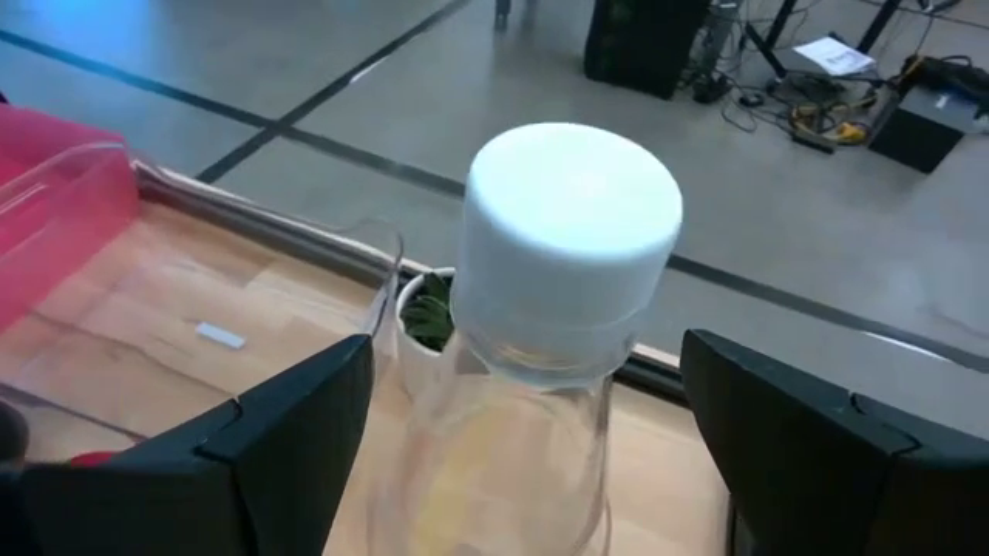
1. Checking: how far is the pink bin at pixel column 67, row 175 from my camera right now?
The pink bin at pixel column 67, row 175 sits about 359 mm away.
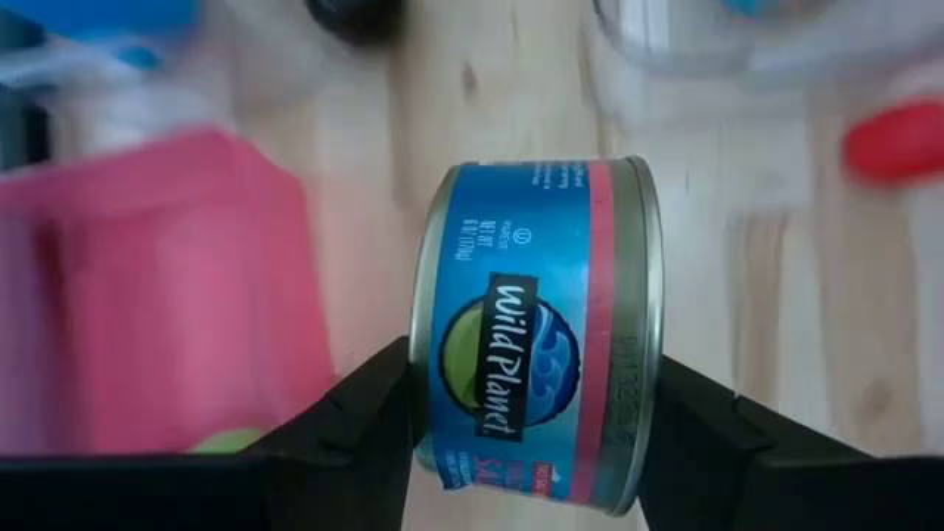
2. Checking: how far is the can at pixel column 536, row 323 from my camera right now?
The can at pixel column 536, row 323 sits about 82 mm away.
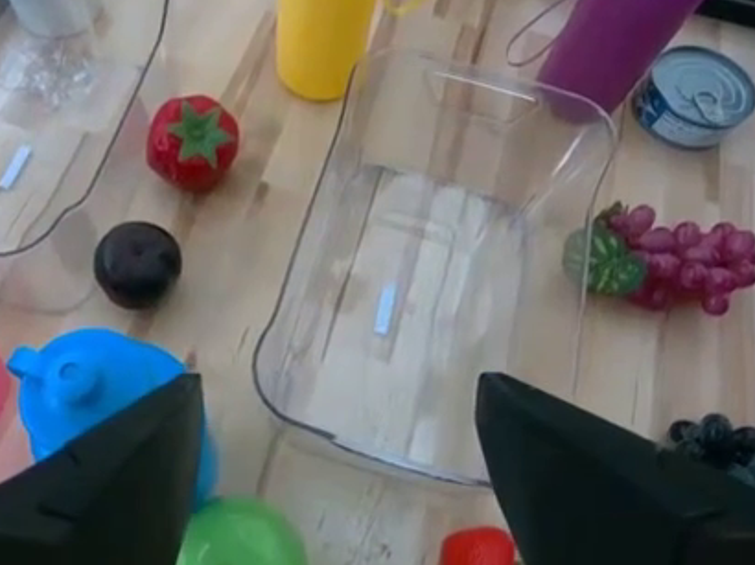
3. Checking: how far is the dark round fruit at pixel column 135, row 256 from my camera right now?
The dark round fruit at pixel column 135, row 256 sits about 375 mm away.
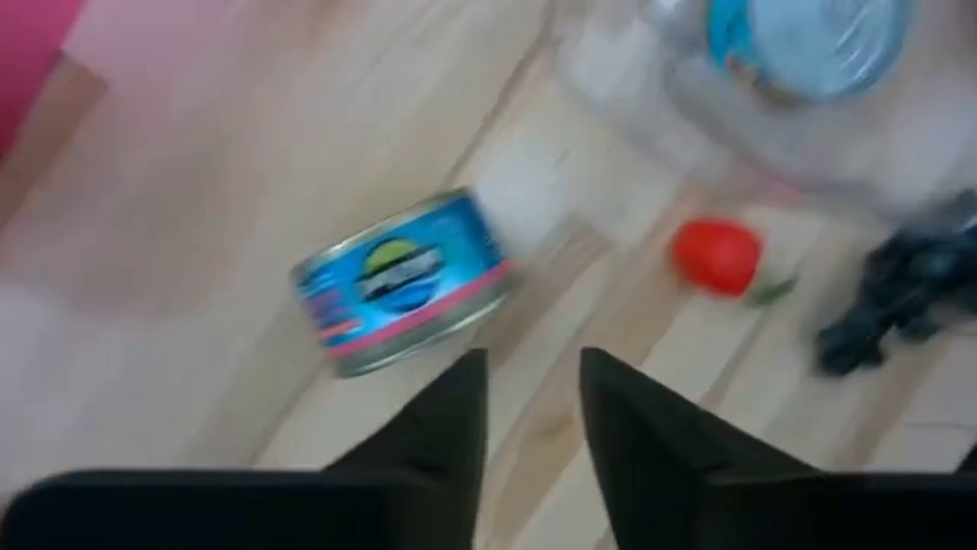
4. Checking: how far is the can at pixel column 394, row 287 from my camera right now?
The can at pixel column 394, row 287 sits about 163 mm away.
